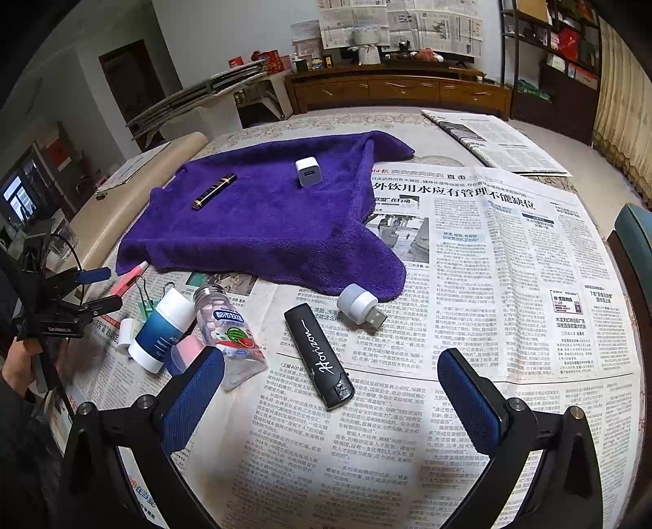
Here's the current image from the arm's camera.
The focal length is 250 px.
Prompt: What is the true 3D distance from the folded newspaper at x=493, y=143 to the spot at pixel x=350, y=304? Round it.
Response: 15 inches.

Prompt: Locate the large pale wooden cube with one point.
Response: I can't tell, because I don't see any large pale wooden cube.

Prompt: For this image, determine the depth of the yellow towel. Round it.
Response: I can't tell, because I don't see any yellow towel.

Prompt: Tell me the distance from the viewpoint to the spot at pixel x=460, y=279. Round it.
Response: 7 inches.

